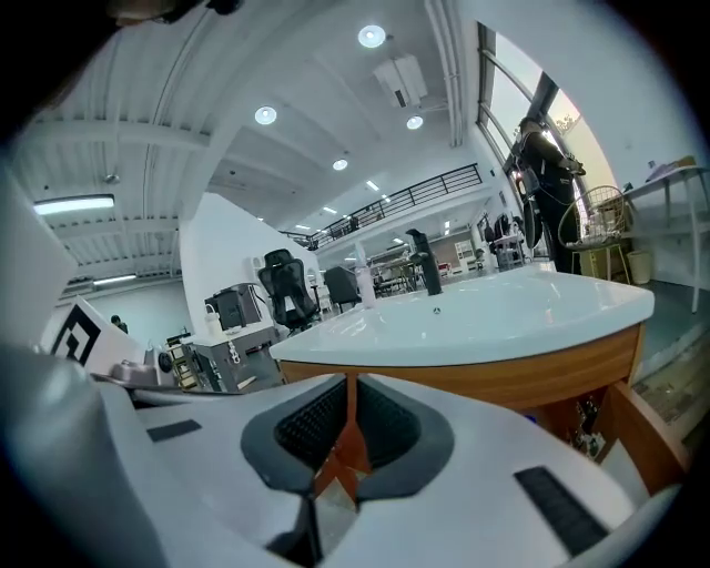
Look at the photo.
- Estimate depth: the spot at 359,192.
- 695.6 centimetres
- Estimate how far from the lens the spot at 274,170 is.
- 518.6 centimetres
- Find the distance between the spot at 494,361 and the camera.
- 12.6 centimetres
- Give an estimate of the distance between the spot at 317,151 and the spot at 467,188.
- 526.0 centimetres
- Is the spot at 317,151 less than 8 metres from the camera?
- Yes
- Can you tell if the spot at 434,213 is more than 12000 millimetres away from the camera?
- No
